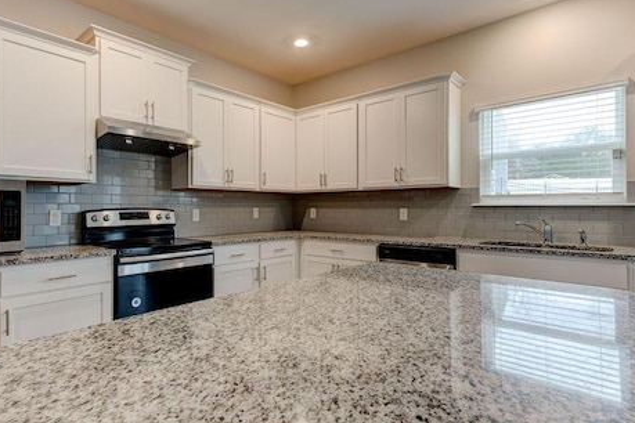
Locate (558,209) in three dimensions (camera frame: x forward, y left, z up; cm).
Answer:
(309, -176, 1)

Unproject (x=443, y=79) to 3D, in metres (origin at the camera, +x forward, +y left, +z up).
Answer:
(3.32, -1.01, 1.08)

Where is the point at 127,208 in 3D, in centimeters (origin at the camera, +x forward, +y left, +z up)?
(294, 155, 3)

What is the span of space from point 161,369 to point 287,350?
238 millimetres

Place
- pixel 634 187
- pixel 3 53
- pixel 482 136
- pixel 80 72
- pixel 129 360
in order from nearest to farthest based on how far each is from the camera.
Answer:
pixel 129 360 → pixel 3 53 → pixel 80 72 → pixel 634 187 → pixel 482 136

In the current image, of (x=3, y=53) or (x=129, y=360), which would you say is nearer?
(x=129, y=360)

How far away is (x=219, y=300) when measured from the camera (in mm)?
1116

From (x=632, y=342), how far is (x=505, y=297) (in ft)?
1.17

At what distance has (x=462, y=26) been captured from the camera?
11.3ft

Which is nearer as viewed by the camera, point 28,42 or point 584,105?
point 28,42

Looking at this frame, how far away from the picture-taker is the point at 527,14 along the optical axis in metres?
3.25

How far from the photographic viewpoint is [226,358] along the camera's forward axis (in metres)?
0.69

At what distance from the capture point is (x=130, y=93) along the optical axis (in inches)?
104

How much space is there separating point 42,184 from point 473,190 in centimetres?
337

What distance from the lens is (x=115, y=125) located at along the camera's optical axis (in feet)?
8.07

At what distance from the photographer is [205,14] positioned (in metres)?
2.98

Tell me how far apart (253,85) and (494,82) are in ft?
7.68

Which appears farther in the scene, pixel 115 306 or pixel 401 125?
pixel 401 125

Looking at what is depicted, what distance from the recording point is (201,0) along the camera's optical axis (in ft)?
9.14

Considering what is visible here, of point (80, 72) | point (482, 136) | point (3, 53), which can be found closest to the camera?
point (3, 53)

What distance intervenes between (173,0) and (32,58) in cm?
110

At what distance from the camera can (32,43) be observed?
2.13 m

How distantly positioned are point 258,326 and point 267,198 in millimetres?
3551
